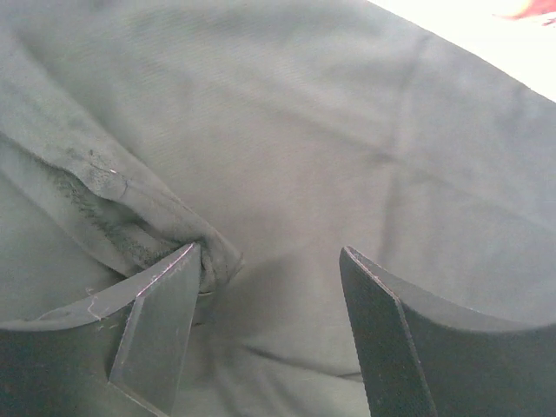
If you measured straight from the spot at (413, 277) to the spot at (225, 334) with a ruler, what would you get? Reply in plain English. About 12.5 cm, straight-line.
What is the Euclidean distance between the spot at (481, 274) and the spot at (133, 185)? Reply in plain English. 23.6 cm or so.
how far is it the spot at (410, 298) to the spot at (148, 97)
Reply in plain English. Just about 14.7 cm.
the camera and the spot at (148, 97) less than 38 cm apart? yep
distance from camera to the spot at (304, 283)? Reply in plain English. 19.0 cm from the camera.
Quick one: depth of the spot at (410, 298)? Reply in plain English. Close to 8.7 cm.
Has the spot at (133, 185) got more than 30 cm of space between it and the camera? nope
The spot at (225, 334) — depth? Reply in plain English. Depth: 17.1 cm.
